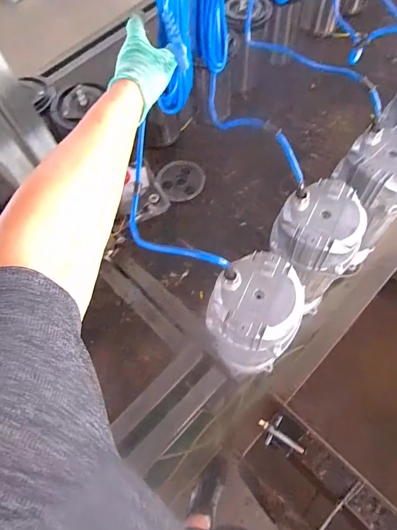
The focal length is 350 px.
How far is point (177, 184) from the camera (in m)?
0.896
